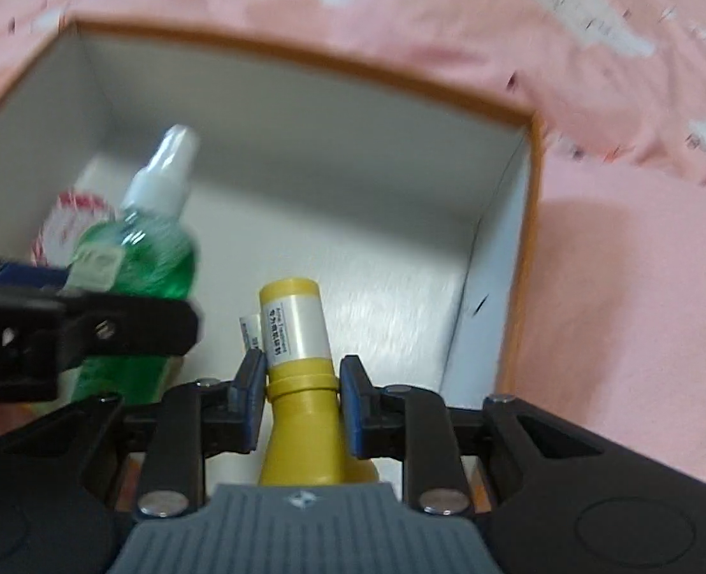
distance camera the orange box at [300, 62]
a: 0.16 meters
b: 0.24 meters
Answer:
b
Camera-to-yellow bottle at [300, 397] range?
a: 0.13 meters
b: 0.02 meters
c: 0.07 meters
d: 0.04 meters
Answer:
a
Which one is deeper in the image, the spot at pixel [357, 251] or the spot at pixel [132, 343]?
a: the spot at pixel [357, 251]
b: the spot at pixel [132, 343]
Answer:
a
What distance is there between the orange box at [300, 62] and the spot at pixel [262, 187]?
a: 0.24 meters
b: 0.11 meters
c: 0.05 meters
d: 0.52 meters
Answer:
b
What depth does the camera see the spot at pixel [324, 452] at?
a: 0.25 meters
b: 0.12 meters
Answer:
b
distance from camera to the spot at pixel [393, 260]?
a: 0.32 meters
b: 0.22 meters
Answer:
a
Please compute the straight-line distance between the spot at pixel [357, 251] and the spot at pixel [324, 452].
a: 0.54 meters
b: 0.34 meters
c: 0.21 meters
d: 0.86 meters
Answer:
c
